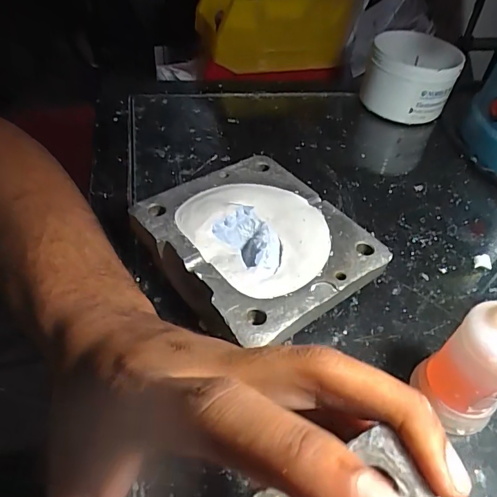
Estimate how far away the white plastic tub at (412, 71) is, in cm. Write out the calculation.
Edges: (367, 63), (453, 87)
Physical span ~ 9.6 cm
Span in the image = sqrt((453 - 367)**2 + (87 - 63)**2) = 89 px
Focal length ~ 430 px
Depth = focal length * physical span / span in the image = 430 * 9.6 / 89 = 46.4 cm
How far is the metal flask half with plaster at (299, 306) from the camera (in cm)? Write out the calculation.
Edges: (183, 182), (292, 337)
Physical span ~ 12.4 cm
Span in the image = sqrt((292 - 183)**2 + (337 - 182)**2) = 189 px
Depth = focal length * physical span / span in the image = 430 * 12.4 / 189 = 28.2 cm
